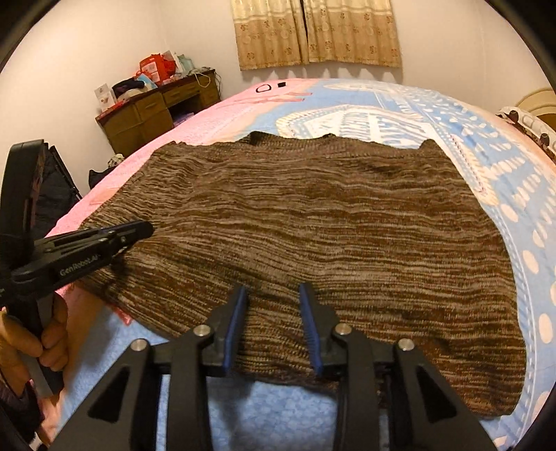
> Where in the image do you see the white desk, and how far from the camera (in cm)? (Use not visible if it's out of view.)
not visible
